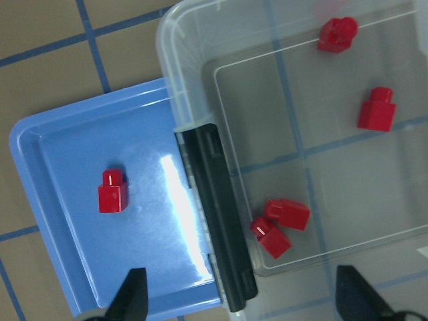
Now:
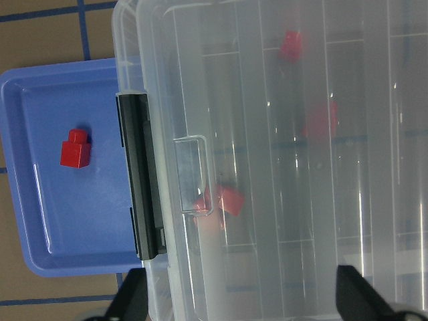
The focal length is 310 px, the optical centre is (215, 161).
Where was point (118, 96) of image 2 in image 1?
[178, 132]
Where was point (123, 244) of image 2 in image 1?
[178, 283]
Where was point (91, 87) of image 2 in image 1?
[117, 121]
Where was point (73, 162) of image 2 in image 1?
[113, 207]
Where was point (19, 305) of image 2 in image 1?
out of view
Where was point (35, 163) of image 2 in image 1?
[67, 214]
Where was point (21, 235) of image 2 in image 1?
[67, 296]
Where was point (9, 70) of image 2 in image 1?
[22, 118]
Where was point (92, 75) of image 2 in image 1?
[117, 107]
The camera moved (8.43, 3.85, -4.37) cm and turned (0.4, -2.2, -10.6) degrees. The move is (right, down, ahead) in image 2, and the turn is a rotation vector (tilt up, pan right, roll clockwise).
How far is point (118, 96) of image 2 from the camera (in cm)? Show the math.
Same point in image 1: (178, 132)
Lens distortion: small
Without the rotation = (178, 132) rotated by (-0.4, 2.2, 10.6) degrees = (196, 129)
Parallax in x = 196 - 118 = 78 px
Pixels from centre = 196 - 215 = -19 px
Depth = (focal length * move right - pixels from centre * move ahead) / parallax = (310 * 8.43 - (-19) * (-4.37)) / 78 = (2613.3 - 83.03) / 78 = 2530.27 / 78 = 32.4 cm
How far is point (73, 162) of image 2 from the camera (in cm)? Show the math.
Same point in image 1: (113, 207)
Lens distortion: small
Without the rotation = (113, 207) rotated by (-0.4, 2.2, 10.6) degrees = (119, 190)
Parallax in x = 119 - 73 = 46 px
Pixels from centre = 119 - 215 = -96 px
Depth = (focal length * move right - pixels from centre * move ahead) / parallax = (310 * 8.43 - (-96) * (-4.37)) / 46 = (2613.3 - 419.52) / 46 = 2193.78 / 46 = 47.7 cm
